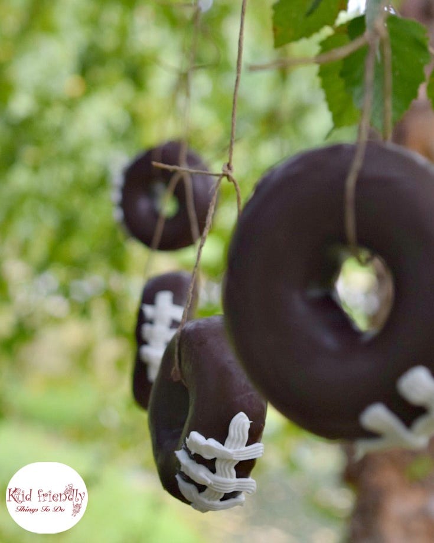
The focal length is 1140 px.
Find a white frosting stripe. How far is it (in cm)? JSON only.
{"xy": [222, 467], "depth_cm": 47.0}
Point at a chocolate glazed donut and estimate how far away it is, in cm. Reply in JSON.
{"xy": [205, 420], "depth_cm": 47.1}
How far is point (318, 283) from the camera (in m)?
0.394
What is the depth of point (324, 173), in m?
0.382
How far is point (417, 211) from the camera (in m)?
0.377
